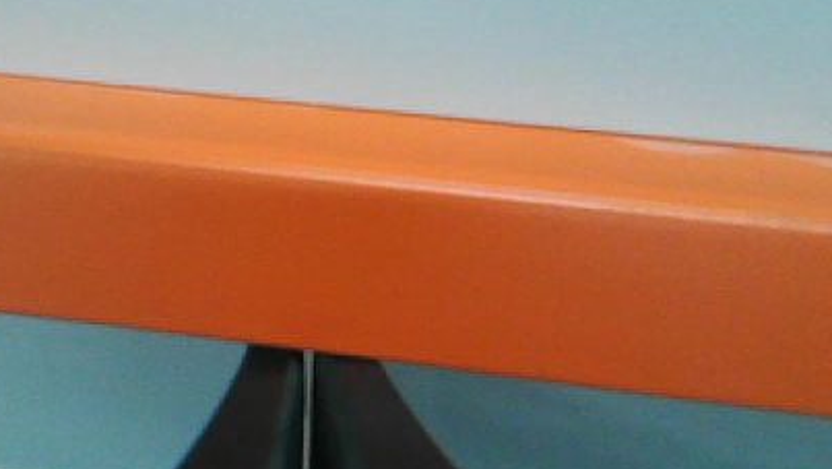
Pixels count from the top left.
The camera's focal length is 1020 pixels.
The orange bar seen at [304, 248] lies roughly 0.024 m from the fingertips.
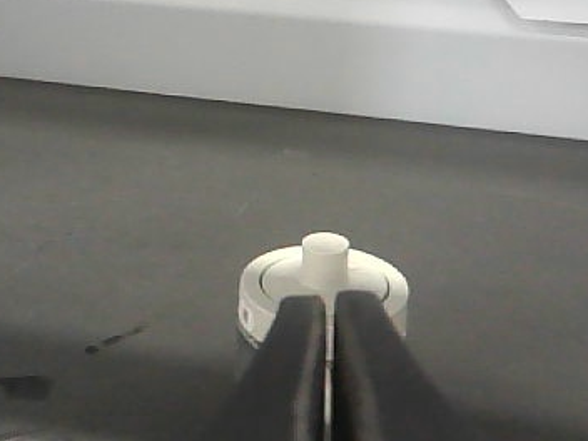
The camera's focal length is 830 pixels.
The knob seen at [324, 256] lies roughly 0.265 m from the fingertips.
